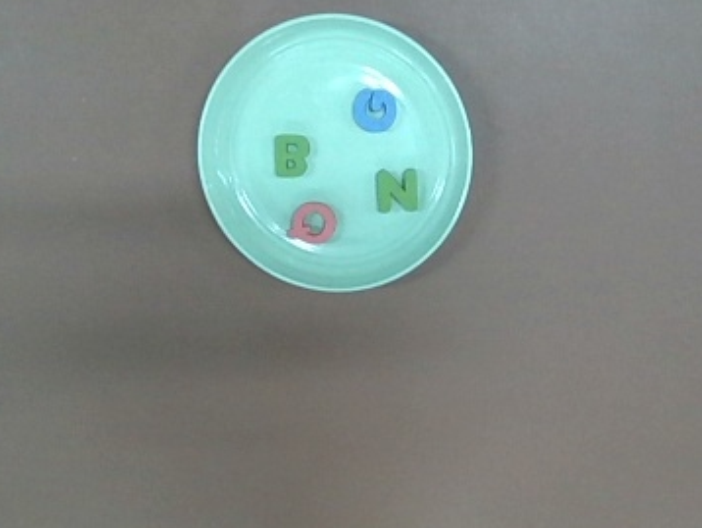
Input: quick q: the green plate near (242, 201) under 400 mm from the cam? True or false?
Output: false
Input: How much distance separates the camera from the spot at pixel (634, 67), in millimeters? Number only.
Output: 547
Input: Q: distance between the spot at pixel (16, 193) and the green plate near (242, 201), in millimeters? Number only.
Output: 176
